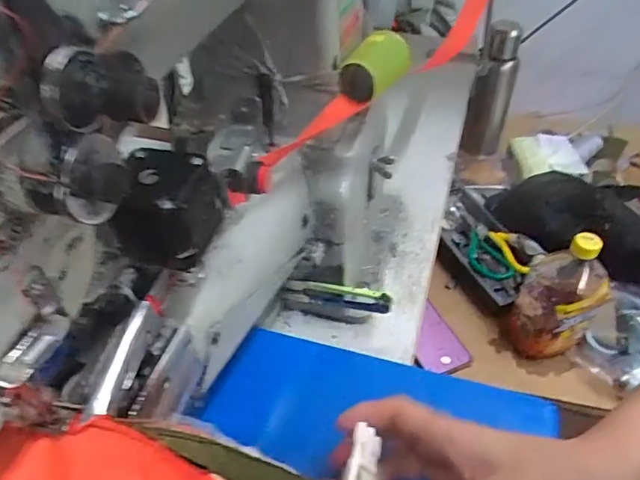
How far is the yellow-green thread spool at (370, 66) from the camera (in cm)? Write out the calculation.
Endpoints: (345, 96), (403, 37)
Actual size ≈ 6.6 cm
Size in the image = √((403 - 345)² + (96 - 37)²) = 83 px
Focal length ≈ 520 px
Depth = focal length · actual size / size in the image = 520 · 6.6 / 83 = 41.3 cm
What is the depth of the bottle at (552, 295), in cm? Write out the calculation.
Endpoints: (600, 238), (518, 353)
Actual size ≈ 19.8 cm
Size in the image = √((600 - 518)² + (353 - 238)²) = 141 px
Depth = focal length · actual size / size in the image = 520 · 19.8 / 141 = 73.0 cm
